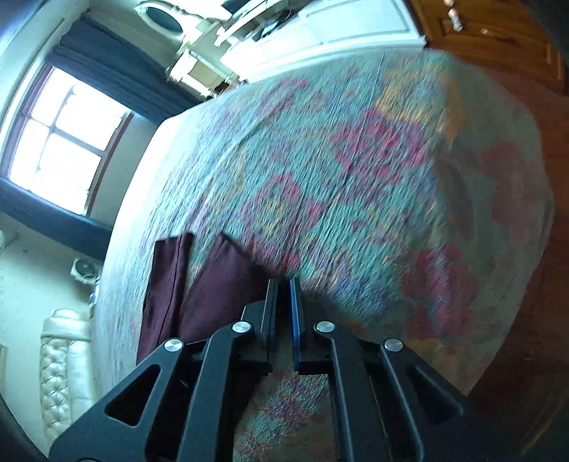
Question: What distance is the point at 230,347 from the camera at? Use cm. Just the number.
Answer: 7

Question: How far into the scene is the point at 338,355, counting from the camera? Use cm. Just the number.
Answer: 6

Question: How far is the point at 115,123 located from the point at 132,84? Use cm. Just the number.
Answer: 72

Question: i need the depth for the point at 132,84
Use cm. Just the number.
Answer: 213

Question: How far back from the lens is the point at 126,180? Use cm. Just the number.
Answer: 286

Question: The point at 153,113 vs the point at 394,343: is the first one nearer the camera? Return a boolean.
Answer: false

Question: depth of the point at 115,123
Use cm. Just the number.
Answer: 245

